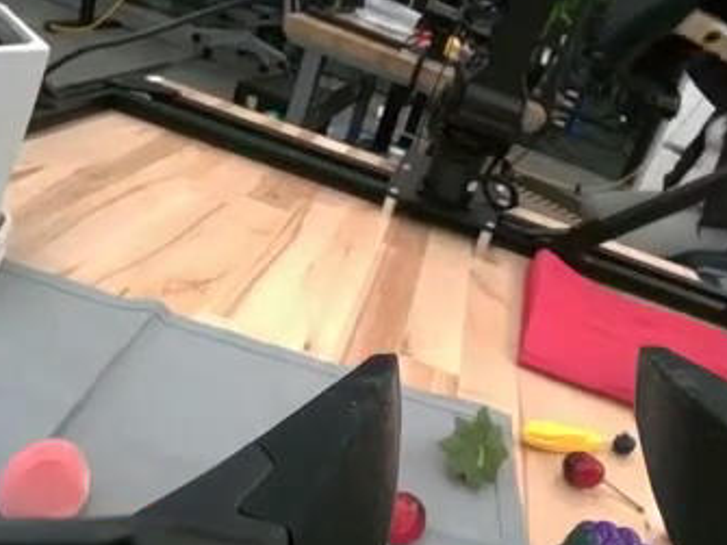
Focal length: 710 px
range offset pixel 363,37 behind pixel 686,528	199 centimetres
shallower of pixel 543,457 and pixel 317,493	pixel 317,493
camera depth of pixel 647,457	10 centimetres
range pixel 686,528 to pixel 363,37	212 centimetres
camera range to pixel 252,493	6 centimetres
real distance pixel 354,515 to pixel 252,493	2 centimetres
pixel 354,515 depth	8 centimetres
